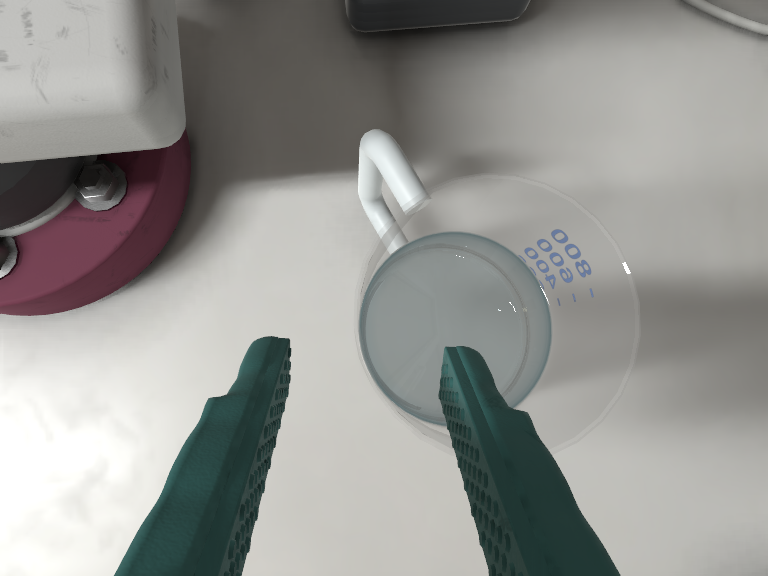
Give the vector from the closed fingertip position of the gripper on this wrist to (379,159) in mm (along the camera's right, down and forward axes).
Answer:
(4, -73, 48)

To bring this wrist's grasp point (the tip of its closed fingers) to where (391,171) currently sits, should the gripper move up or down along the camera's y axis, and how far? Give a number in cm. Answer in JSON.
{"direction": "up", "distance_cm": 6.8}

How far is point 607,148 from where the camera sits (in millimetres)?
345

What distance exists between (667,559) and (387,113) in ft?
1.001

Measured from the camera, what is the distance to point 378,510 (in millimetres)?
307

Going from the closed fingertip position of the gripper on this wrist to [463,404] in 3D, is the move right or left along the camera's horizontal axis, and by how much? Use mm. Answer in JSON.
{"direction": "right", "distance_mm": 25}

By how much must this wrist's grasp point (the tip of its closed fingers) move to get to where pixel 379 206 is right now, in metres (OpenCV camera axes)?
(0.003, -0.066, 0.123)

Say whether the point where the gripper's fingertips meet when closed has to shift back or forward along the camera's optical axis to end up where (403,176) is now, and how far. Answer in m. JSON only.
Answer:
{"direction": "forward", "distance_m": 0.046}

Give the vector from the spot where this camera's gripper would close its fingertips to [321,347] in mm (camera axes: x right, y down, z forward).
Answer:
(-30, 10, 150)

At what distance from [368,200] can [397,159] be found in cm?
7.2

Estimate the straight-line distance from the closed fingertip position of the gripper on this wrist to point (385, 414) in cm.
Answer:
15.5

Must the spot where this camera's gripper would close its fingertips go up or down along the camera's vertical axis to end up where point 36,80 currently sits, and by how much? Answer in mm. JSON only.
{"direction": "up", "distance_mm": 75}

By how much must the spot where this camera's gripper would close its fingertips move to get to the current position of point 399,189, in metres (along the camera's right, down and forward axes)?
(0.011, -0.062, 0.046)

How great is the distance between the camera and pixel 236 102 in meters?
0.332

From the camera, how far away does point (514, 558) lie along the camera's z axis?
0.296ft

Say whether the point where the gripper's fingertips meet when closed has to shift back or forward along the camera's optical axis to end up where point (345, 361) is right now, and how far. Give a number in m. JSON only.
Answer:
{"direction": "forward", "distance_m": 0.150}

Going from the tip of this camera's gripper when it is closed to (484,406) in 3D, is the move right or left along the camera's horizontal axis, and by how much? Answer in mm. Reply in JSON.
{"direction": "right", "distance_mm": 29}

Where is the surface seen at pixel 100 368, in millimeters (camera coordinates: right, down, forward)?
(-156, 44, 306)

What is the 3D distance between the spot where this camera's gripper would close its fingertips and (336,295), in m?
0.157
